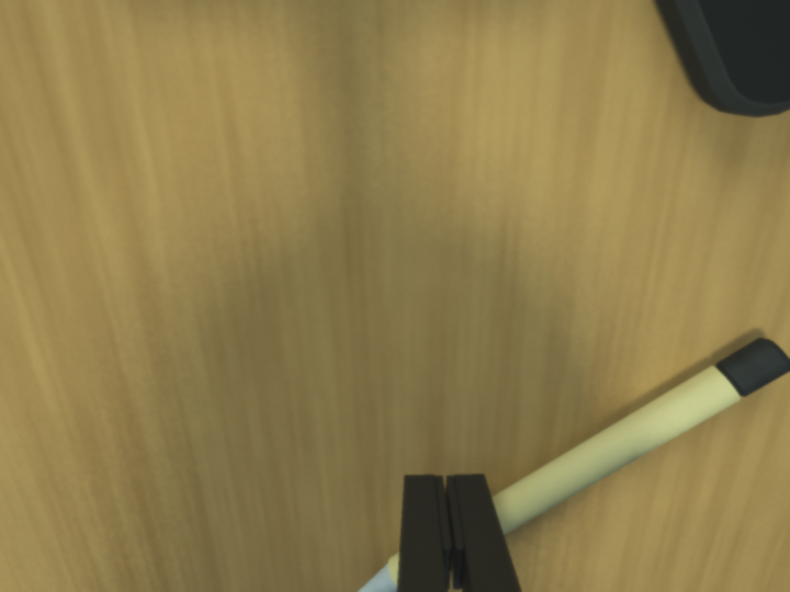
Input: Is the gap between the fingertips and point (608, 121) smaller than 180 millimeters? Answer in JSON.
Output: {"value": true}
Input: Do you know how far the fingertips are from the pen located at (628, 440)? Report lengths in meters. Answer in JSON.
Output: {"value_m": 0.038}
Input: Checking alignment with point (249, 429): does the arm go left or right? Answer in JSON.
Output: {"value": "left"}
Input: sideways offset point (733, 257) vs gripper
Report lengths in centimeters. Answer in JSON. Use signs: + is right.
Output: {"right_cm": 5.2}
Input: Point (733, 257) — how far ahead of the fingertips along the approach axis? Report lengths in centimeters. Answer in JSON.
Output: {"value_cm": 0.9}
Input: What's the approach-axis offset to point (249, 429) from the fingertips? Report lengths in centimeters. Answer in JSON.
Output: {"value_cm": 0.8}
